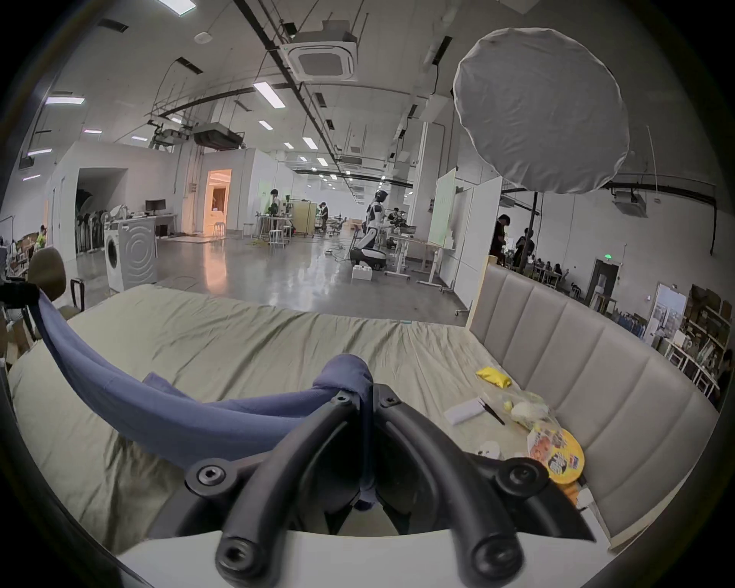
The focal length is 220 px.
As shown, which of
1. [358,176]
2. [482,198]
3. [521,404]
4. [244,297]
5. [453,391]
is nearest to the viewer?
[521,404]

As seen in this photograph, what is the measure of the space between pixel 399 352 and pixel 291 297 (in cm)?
200.0

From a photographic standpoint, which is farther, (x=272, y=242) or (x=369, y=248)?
(x=272, y=242)

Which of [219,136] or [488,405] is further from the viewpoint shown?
[219,136]

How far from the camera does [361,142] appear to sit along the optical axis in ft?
21.375

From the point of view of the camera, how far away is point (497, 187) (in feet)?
6.809

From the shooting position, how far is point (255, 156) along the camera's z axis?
5462 mm

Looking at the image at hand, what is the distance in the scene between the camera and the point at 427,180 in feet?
17.031

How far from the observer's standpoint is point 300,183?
6.568 metres

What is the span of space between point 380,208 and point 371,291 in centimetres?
180.1

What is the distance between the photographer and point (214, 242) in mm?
4865

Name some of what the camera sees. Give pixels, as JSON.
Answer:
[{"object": "shirt", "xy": [179, 417]}]

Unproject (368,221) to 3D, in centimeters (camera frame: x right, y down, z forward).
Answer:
(0.8, -143.1, 409.0)

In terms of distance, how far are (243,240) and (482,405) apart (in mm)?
6654

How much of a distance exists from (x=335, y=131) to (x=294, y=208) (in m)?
3.242

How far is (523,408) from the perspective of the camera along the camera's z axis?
423 millimetres

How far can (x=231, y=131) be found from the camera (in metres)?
4.594

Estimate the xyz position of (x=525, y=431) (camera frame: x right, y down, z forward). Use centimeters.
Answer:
(43.6, 37.9, 41.8)
